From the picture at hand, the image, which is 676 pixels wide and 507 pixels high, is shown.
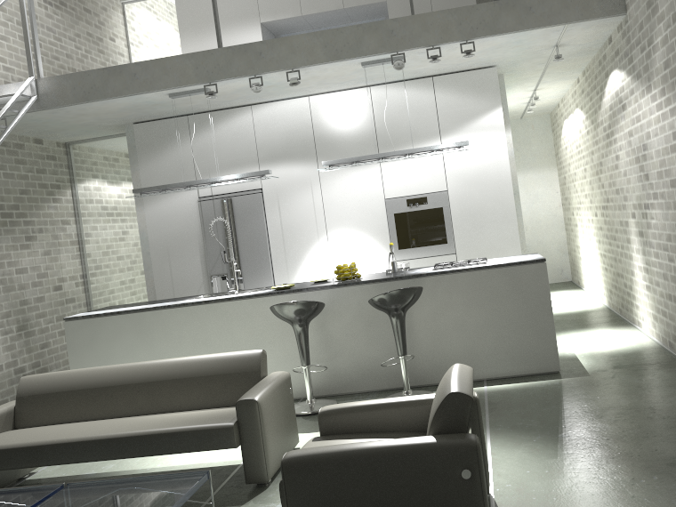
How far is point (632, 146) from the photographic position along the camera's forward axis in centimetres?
729

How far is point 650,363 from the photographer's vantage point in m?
6.54

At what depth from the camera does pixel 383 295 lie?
244 inches

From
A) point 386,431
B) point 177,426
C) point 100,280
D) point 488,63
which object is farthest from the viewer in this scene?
point 100,280

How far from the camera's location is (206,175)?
29.7 ft

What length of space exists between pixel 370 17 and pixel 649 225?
19.5 feet

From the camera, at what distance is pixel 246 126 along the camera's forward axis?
8.96 m

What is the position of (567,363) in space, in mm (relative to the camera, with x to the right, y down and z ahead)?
(2045, 980, 7009)

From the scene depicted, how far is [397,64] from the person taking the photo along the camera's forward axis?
715 cm

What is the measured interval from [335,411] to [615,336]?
15.8 feet

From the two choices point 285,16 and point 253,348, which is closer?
point 253,348

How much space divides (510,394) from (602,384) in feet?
2.32

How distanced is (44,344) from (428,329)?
4.68m

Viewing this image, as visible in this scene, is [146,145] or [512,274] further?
[146,145]

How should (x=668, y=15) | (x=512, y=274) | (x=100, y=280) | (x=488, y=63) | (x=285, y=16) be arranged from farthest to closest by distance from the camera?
(x=285, y=16) → (x=100, y=280) → (x=488, y=63) → (x=512, y=274) → (x=668, y=15)

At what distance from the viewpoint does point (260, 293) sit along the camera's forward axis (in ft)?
23.4

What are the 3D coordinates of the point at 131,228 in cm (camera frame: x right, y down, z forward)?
(-258, -32, 995)

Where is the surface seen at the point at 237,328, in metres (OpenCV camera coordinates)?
(-0.90, 0.67, 7.12)

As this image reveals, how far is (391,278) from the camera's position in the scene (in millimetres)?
6855

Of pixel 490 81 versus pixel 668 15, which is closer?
pixel 668 15

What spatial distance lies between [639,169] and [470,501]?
4.86 m

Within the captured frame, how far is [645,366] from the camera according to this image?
6.47 metres

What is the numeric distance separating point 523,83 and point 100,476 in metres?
7.04
